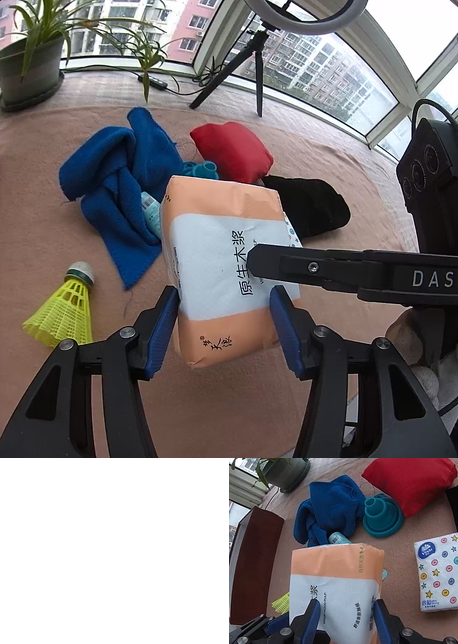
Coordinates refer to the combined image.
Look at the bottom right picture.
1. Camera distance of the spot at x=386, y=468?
0.174 meters
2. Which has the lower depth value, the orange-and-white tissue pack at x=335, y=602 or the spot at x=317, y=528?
the orange-and-white tissue pack at x=335, y=602
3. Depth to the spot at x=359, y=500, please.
0.219 meters
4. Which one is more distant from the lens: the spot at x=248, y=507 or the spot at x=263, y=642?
the spot at x=248, y=507
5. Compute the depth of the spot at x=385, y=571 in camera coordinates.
0.189 meters
